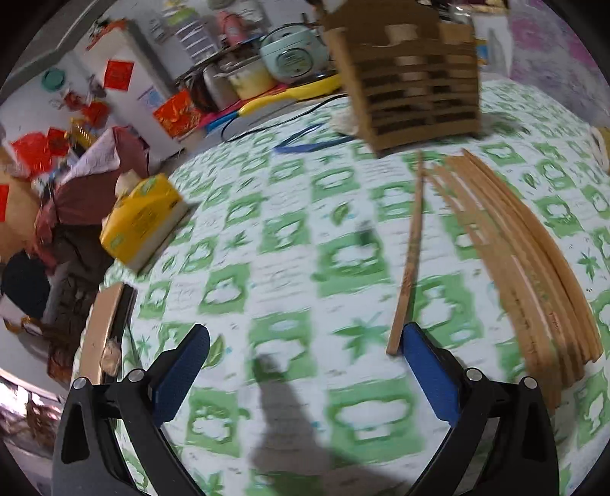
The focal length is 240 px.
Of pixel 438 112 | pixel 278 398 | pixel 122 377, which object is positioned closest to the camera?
pixel 278 398

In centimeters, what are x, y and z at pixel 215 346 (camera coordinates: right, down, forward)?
(-6.2, 5.9, 14.4)

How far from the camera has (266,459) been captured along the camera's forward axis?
0.089m

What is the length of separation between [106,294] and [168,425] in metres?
0.187

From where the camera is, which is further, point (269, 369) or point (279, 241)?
point (279, 241)

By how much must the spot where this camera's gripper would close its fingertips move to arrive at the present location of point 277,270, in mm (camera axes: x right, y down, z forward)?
(-20, -28, 35)

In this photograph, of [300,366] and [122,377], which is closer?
[300,366]

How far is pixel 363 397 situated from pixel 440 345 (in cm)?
4.8

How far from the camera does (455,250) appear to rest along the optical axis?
12.8 centimetres

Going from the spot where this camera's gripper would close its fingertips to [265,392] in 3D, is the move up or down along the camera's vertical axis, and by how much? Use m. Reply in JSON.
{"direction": "down", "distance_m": 0.039}

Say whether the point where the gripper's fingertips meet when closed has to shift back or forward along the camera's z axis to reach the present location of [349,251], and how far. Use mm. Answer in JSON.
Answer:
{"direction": "forward", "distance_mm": 24}

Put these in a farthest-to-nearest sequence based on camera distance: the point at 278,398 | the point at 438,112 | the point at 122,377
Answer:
1. the point at 438,112
2. the point at 122,377
3. the point at 278,398

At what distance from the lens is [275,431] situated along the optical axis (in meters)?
0.099

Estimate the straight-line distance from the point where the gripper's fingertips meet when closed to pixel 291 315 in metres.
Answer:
0.014

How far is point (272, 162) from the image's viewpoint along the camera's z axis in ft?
0.893

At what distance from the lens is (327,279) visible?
0.485 feet

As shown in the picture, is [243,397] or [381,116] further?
[381,116]

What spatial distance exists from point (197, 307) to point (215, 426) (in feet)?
0.308

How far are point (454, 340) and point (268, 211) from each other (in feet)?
0.598

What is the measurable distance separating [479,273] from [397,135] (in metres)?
0.157

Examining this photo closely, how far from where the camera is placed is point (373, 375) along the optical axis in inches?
4.11

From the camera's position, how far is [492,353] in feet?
0.279

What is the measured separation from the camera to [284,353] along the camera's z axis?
126 millimetres

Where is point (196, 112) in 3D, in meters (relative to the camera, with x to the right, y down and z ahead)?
(-0.841, -1.125, 1.388)

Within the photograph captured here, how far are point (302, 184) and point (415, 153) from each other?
0.120 metres

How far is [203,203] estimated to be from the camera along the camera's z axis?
0.274m

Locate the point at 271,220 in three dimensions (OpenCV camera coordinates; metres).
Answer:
(-0.030, -0.035, 0.203)
